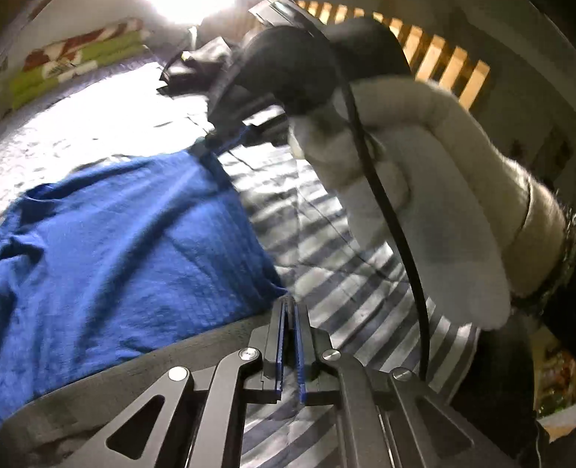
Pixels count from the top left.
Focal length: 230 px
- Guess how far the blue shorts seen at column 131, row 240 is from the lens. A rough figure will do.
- In this image, the depth of the blue shorts seen at column 131, row 240 is roughly 5 inches.
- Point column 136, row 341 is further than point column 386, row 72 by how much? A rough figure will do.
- Along the optical axis, point column 136, row 341 is offset behind point column 386, row 72 by 1 inch.
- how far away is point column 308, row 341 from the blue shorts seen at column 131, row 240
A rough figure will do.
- Straight-line distance, the blue shorts seen at column 131, row 240 to point column 308, row 341: 5 inches.
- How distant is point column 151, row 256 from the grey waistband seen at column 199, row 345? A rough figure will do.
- In the real scene, the grey waistband seen at column 199, row 345 and point column 151, row 256 are separated by 3 inches, point to point.
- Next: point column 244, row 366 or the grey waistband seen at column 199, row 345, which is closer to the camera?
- From the camera's viewpoint, the closer of point column 244, row 366 and the grey waistband seen at column 199, row 345 is point column 244, row 366.
